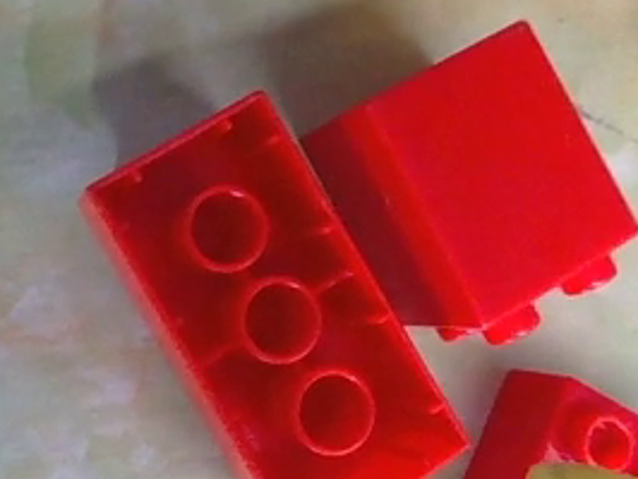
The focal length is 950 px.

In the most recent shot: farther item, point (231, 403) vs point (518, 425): Point (518, 425)
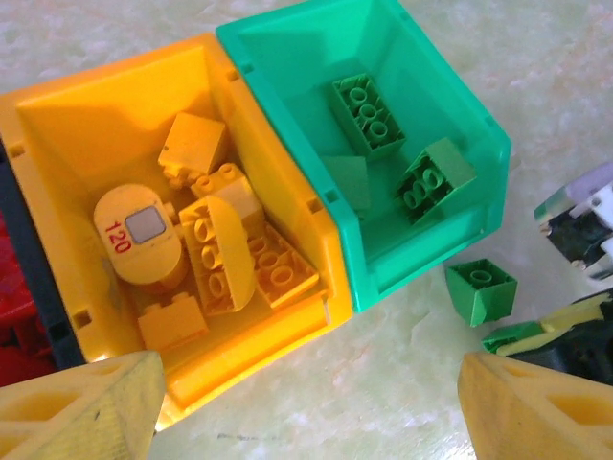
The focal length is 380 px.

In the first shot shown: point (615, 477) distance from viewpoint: 9 cm
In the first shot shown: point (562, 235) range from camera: 15 cm
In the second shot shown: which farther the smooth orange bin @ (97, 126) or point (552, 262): Point (552, 262)
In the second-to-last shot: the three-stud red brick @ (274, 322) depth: 15 cm
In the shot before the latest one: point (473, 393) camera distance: 18 cm
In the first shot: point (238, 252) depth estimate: 14 cm
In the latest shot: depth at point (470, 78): 34 cm
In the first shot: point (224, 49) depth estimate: 17 cm
